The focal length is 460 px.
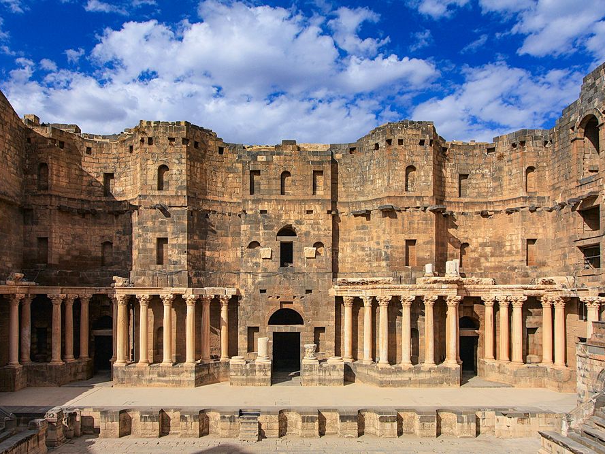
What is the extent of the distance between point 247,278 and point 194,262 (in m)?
2.95

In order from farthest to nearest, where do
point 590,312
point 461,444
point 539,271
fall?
point 539,271 → point 590,312 → point 461,444

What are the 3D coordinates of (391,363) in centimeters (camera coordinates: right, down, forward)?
(441, 675, 2291)

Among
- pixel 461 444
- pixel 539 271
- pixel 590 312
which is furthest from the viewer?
pixel 539 271

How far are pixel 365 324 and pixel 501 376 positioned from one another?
6932mm

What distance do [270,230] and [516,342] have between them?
1368 cm

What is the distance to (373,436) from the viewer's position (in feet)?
55.0

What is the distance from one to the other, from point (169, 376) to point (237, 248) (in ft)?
25.0

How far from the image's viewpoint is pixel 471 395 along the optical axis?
65.4 ft

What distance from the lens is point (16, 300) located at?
20.9 meters

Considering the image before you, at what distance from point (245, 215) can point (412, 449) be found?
14.7m

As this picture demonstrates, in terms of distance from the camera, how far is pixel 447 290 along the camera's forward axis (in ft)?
72.7

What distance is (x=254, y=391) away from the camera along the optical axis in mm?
20890

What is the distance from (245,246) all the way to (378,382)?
9.87 metres

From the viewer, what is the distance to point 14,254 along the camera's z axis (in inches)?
907

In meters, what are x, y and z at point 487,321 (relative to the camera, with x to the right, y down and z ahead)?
(9.26, 4.74, 23.27)

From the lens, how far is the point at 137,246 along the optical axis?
24.0m

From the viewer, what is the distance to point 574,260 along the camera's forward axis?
880 inches

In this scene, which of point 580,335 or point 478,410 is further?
point 580,335

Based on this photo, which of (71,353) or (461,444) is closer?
(461,444)

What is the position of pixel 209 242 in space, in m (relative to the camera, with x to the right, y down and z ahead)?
(-5.12, 0.86, 25.27)

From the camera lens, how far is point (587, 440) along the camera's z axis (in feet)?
43.0

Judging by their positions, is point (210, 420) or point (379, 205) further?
point (379, 205)
